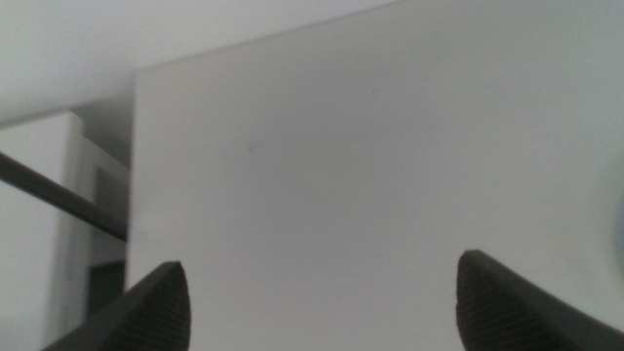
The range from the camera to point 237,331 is 404 mm.
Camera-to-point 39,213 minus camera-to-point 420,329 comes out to 134 mm.
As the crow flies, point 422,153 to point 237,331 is 247 mm.
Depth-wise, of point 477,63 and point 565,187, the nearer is point 565,187.
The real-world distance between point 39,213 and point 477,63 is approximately 520 mm.
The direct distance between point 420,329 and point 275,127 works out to 258 mm.
